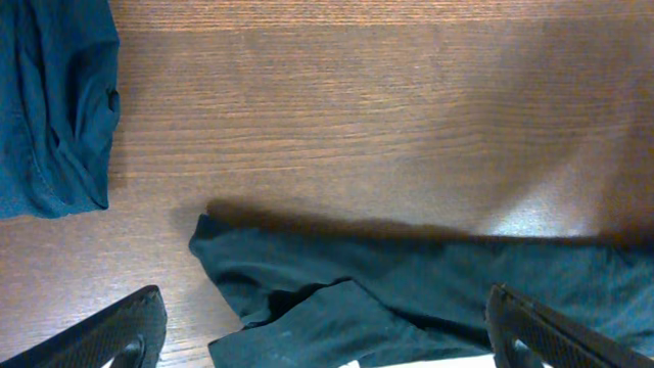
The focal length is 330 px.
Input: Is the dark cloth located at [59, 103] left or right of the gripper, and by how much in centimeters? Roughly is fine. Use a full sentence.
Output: Relative to the jaws, the side-to-side position of the dark cloth located at [59, 103] is 17 cm left.
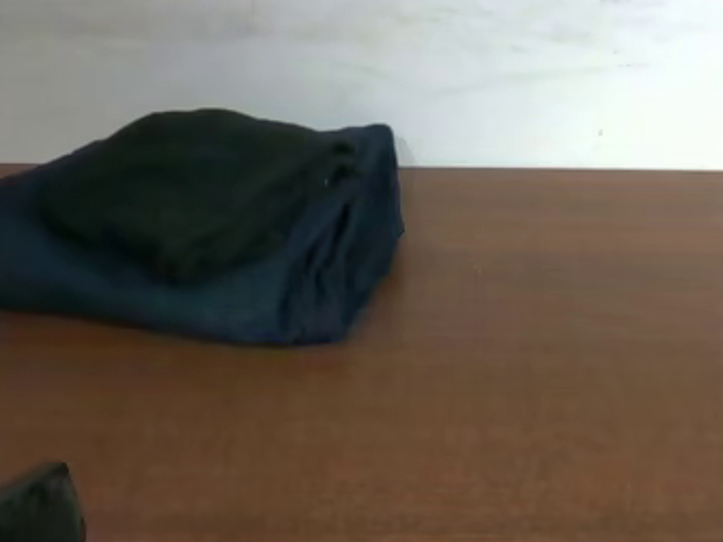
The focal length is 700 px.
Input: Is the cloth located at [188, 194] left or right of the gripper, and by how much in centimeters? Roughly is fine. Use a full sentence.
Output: Relative to the jaws, the side-to-side position of the cloth located at [188, 194] is 15 cm left.
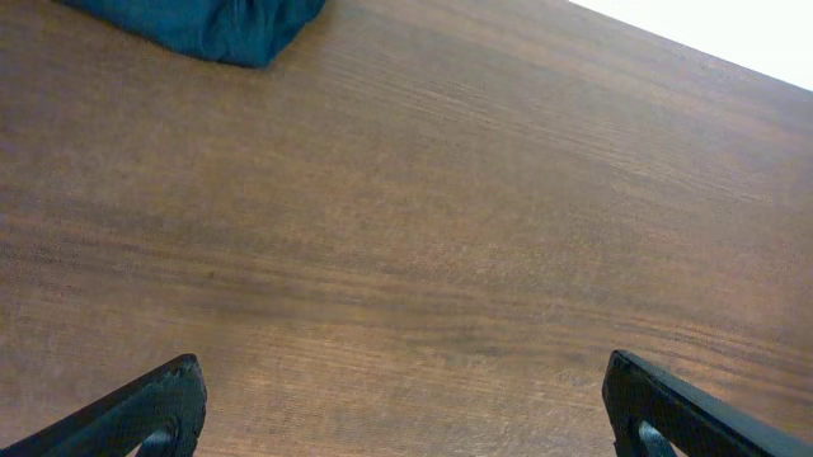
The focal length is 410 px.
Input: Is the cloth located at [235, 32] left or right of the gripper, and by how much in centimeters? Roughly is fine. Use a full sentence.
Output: Relative to the jaws, the side-to-side position of the cloth located at [235, 32] is 10 cm left.
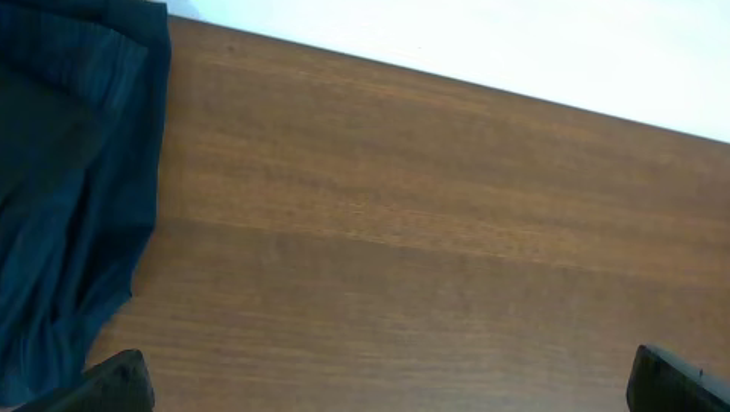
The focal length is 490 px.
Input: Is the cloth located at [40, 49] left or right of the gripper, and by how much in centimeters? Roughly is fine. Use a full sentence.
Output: Relative to the jaws, the side-to-side position of the cloth located at [40, 49] is 21 cm left.
